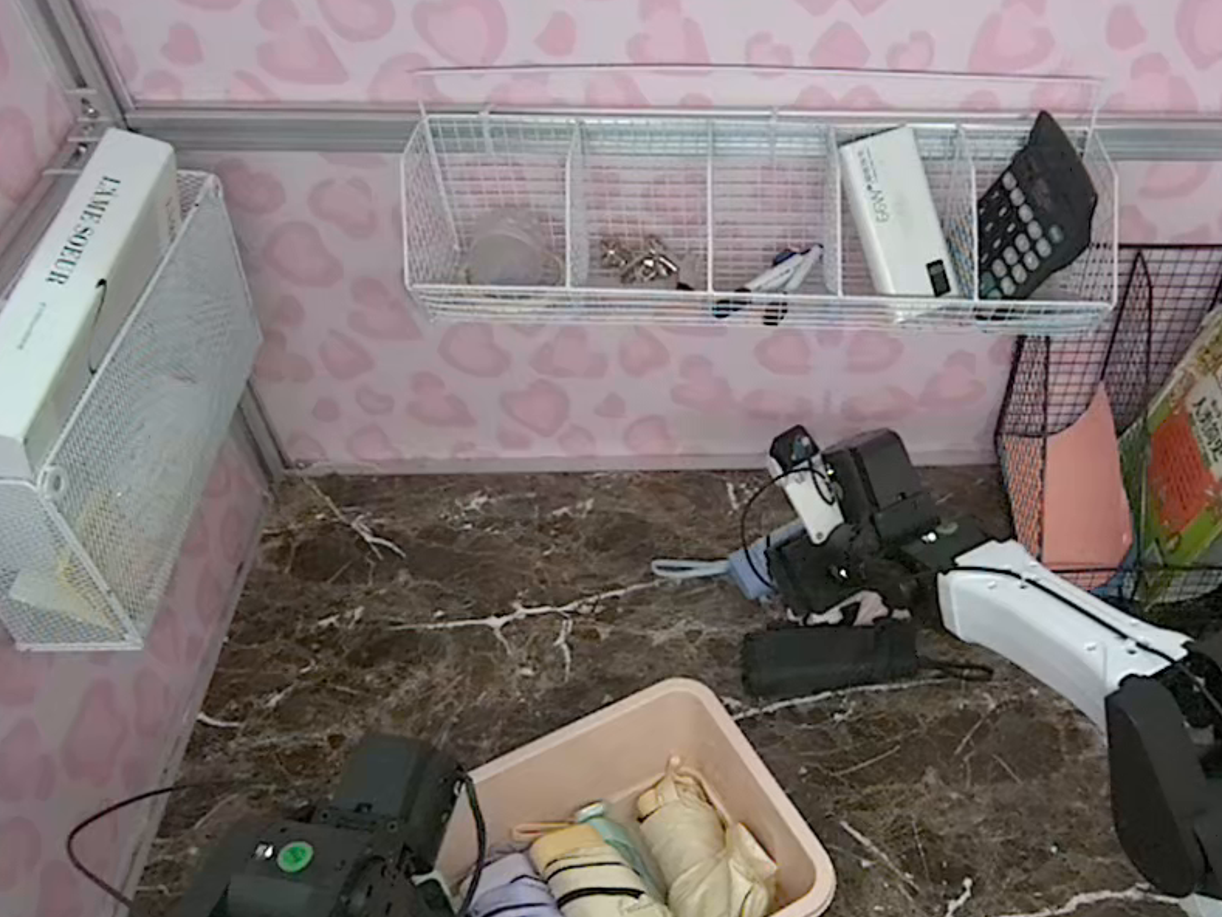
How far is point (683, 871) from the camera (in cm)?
88.4
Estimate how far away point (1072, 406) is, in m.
1.218
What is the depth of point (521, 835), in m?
0.876
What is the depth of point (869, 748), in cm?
100.9
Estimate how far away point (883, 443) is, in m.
0.849
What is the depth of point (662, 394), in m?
1.210
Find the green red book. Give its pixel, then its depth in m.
(1211, 446), 1.041 m
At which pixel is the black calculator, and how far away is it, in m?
(1038, 211), 0.931 m
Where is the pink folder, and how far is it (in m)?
(1089, 494), 1.142 m
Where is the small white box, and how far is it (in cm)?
(908, 245), 94.1 cm
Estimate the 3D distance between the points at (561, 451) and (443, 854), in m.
0.685
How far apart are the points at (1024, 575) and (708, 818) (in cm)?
33.5
